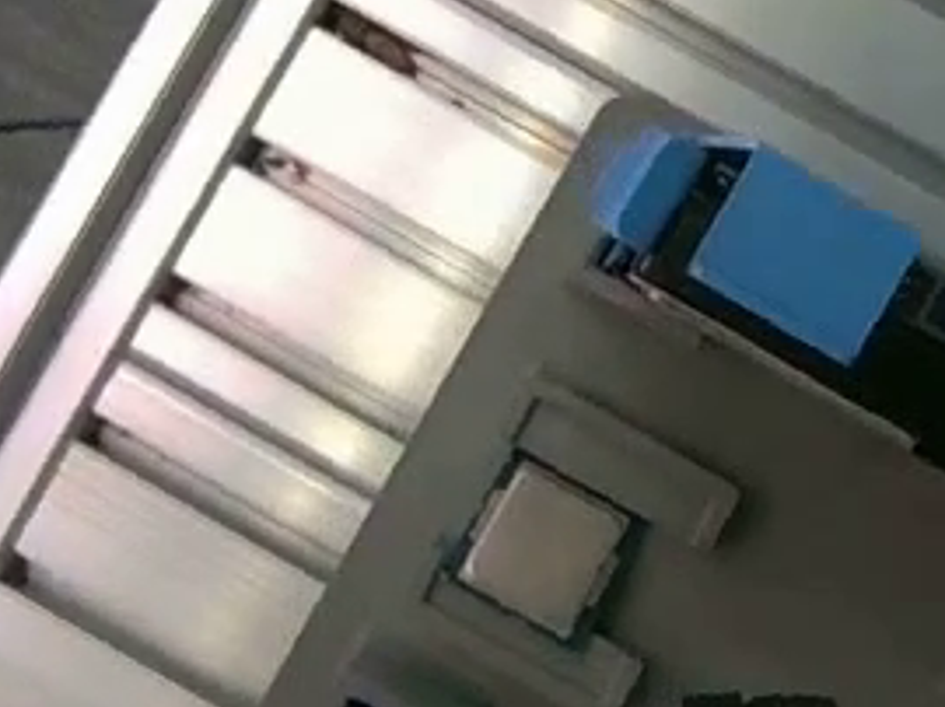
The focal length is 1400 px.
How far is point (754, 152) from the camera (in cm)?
19.1
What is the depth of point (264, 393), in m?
0.347
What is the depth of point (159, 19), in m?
0.350
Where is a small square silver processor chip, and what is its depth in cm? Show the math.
Location: (540, 558)
Endpoints: (480, 512), (604, 584)
Size in the image = √((604 - 480)² + (584 - 512)²) = 143 px
Actual size ≈ 3.4 cm
Depth = focal length × actual size / size in the image = 1400 × 3.4 / 143 = 33.3 cm
